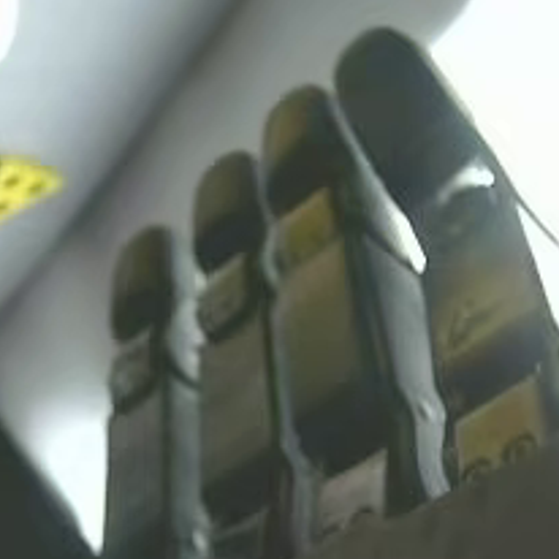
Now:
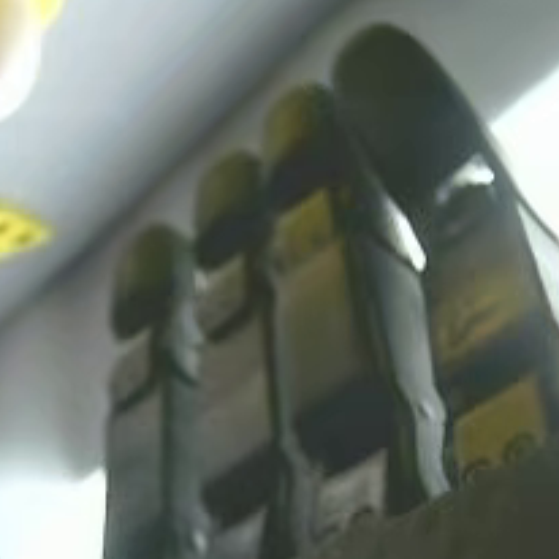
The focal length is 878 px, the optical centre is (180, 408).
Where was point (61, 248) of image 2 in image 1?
[74, 194]
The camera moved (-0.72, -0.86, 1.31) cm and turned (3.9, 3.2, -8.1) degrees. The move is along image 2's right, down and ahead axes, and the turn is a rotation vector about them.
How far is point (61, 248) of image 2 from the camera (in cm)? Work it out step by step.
Match in image 1: (74, 194)
Lens distortion: small
With the camera's turn undone = (74, 194) rotated by (-3.9, -3.2, 8.1) degrees = (53, 239)
Disparity in y = 239 - 248 = -9 px, too small to triangulate
Depth by eye ~ 50.5 cm
